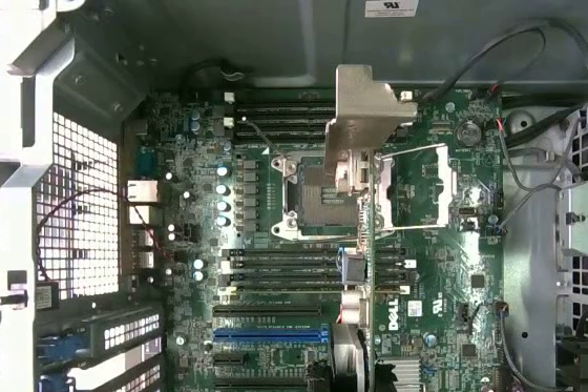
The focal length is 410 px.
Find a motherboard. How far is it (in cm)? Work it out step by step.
Pixel: (258, 233)
Edges: (164, 261), (501, 252)
Apparent size = sqrt((501 - 164)**2 + (261 - 252)**2) = 337 px
Actual size ~ 28.0 cm
Distance = focal length * actual size / apparent size = 410 * 28.0 / 337 = 34.1 cm
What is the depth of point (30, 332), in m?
0.20
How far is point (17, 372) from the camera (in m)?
0.20
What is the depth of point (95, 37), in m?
0.23
